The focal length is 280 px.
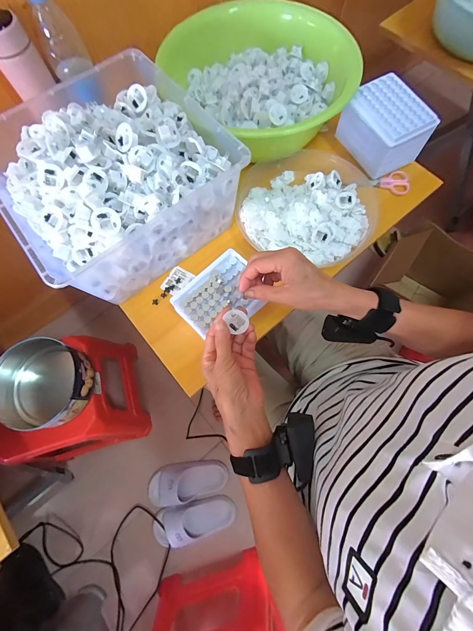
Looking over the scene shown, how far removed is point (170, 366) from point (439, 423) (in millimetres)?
335

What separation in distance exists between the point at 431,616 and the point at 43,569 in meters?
1.03

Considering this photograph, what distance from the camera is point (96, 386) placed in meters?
0.68

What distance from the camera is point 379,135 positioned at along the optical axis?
0.46m

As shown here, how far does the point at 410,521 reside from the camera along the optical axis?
0.17 meters

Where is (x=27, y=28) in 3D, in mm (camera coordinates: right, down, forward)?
(-331, -455, 457)

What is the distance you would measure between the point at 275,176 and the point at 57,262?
410mm

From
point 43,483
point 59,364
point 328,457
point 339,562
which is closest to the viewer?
point 339,562

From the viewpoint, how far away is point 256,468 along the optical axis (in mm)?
291

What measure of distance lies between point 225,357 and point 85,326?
88.1 centimetres

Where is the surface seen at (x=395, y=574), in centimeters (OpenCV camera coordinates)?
(9.1, 14.8, 15.7)

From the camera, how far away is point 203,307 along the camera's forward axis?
419mm

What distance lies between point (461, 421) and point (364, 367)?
23.4cm

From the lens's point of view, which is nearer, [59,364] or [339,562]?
[339,562]

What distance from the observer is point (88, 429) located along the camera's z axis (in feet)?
2.10

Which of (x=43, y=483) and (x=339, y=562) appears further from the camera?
(x=43, y=483)

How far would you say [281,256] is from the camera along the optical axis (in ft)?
1.06

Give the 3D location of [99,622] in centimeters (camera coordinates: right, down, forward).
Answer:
(-33.5, 75.5, 67.3)

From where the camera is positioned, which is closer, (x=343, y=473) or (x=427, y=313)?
(x=343, y=473)

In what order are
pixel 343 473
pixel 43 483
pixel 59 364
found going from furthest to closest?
pixel 43 483, pixel 59 364, pixel 343 473

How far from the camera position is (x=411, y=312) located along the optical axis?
331 mm

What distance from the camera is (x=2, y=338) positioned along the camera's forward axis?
2.971ft

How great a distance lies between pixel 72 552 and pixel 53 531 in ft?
0.27
